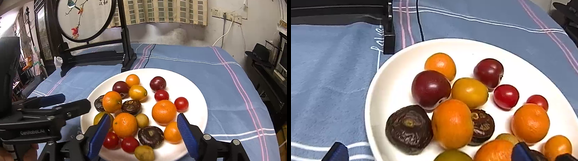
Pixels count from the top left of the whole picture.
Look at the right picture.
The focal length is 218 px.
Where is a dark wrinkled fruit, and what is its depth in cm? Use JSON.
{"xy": [408, 125], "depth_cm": 18.9}
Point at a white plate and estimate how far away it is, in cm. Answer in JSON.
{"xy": [501, 53], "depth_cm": 30.2}
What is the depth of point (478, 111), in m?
0.220
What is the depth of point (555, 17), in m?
1.145
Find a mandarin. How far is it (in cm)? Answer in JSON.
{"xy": [452, 124], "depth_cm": 17.1}
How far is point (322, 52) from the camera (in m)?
0.279
